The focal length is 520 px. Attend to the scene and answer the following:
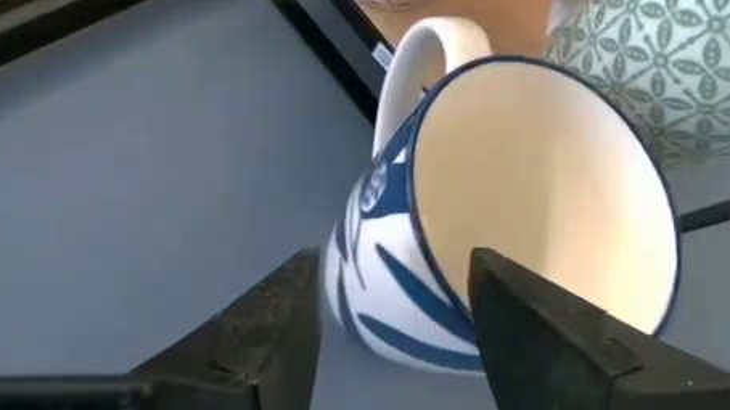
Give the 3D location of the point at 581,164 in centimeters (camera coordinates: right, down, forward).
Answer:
(5.8, -1.1, 14.2)

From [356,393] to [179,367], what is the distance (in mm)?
159

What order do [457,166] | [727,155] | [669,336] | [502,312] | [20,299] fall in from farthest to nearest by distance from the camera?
[669,336], [20,299], [727,155], [457,166], [502,312]

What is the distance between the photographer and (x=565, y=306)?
0.261 ft

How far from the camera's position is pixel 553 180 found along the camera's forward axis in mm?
141

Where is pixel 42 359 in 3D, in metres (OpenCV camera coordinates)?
(-0.110, 0.052, 0.175)

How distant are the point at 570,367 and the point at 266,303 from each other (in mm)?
43

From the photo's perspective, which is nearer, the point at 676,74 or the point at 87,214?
the point at 676,74

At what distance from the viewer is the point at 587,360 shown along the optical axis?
65 millimetres

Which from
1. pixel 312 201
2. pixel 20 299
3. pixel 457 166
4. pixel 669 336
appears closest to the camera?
pixel 457 166

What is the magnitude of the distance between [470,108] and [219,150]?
0.124 metres

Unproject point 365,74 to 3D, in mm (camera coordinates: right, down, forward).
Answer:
(0, -59, 235)

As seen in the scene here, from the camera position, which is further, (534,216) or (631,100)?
(631,100)

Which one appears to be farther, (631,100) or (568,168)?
(631,100)

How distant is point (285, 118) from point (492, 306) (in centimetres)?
16.4

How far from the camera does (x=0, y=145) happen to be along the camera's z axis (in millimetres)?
190

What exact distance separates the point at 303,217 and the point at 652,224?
0.433ft

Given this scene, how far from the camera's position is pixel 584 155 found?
0.142 metres

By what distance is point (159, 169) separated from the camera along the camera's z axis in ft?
0.682

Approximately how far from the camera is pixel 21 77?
199 mm

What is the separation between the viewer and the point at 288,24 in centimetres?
25.0

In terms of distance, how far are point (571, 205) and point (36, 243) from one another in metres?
0.180

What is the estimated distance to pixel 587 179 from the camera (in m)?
0.142
